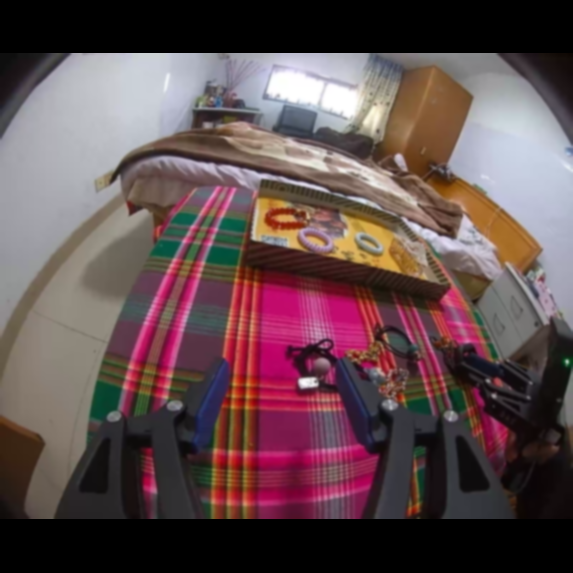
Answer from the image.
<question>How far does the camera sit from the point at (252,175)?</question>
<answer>60.5 cm</answer>
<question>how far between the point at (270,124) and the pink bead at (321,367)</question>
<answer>290.8 cm</answer>
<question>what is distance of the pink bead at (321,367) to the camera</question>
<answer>17.3 cm</answer>
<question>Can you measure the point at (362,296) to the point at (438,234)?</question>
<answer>90.1 cm</answer>
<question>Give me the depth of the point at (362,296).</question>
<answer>26.4 cm</answer>
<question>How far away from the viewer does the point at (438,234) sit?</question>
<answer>82.0 cm</answer>
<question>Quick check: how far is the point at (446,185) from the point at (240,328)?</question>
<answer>234.5 cm</answer>
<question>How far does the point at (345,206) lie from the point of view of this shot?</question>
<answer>42.0 cm</answer>
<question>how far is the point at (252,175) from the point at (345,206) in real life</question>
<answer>35.7 cm</answer>
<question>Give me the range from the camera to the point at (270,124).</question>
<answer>202.4 cm</answer>
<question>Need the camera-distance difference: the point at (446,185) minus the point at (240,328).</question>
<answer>125.9 cm</answer>
